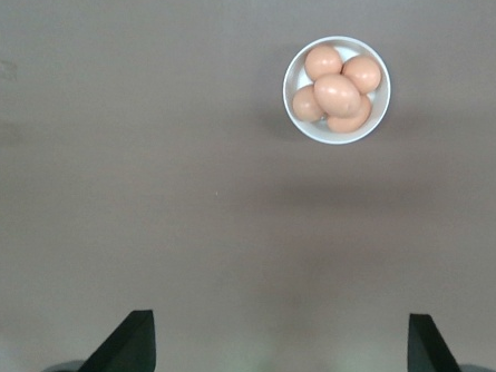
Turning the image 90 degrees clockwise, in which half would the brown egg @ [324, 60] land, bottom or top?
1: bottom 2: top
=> 1
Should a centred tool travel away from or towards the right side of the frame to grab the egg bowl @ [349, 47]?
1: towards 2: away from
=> 1
